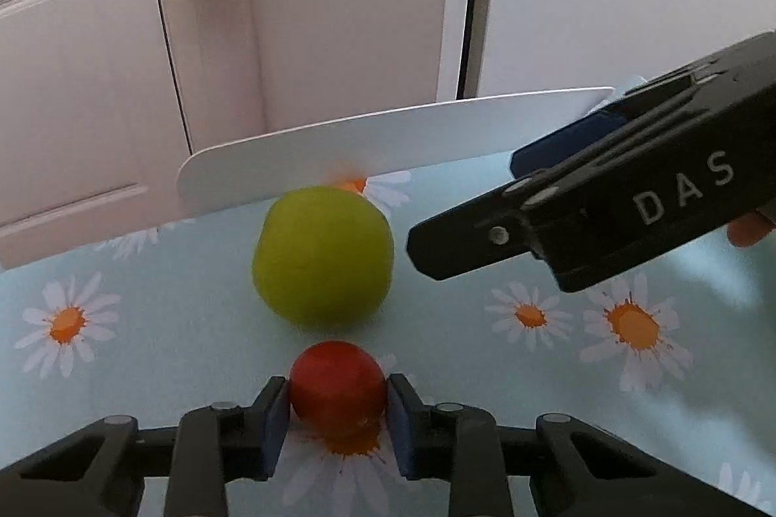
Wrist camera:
Suppose the image is cut in two down the middle and only the right piece is saved. Is the part of the daisy-print cloth at (x=695, y=354) in the saved piece?
Answer:
yes
Viewing this photo on a small screen that starts at the top and scrolls down, which of the green apple or the small red fruit at (x=336, y=383) comes into view first?
Answer:
the green apple
